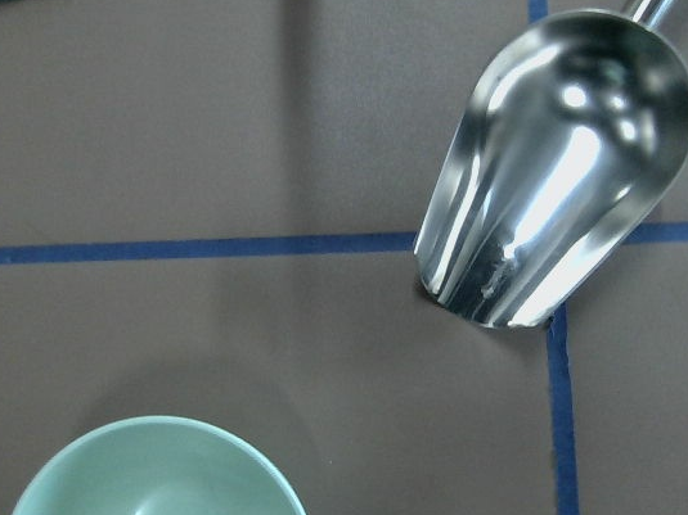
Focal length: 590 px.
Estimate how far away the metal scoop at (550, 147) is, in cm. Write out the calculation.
Real size ~ 9.4 cm
Endpoints: (467, 106), (657, 200)
Size in the image = sqrt((657 - 467)**2 + (200 - 106)**2) = 212 px
Distance = focal length * real size / size in the image = 590 * 9.4 / 212 = 26.2 cm
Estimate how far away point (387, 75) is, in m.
0.315
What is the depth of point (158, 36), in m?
0.331
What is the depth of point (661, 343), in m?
0.285
